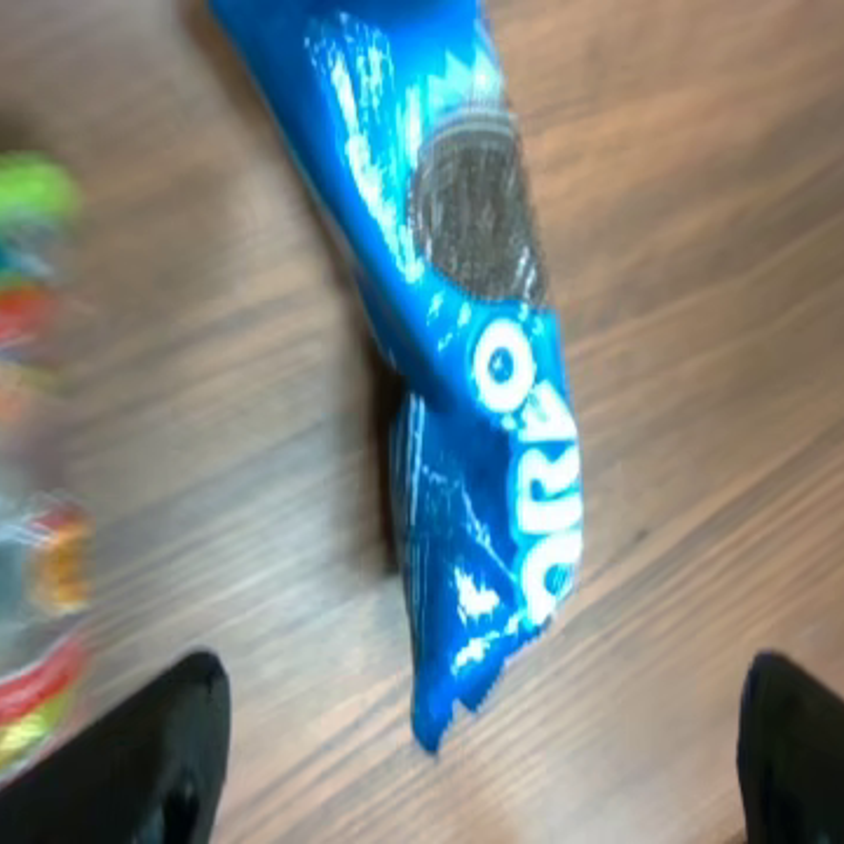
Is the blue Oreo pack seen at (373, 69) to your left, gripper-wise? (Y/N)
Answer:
Y
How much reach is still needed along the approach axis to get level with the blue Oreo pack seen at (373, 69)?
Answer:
7.7 cm along the approach axis.
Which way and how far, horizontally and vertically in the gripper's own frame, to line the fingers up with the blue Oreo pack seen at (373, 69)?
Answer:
Move the gripper 1.7 cm left and 7.0 cm up.
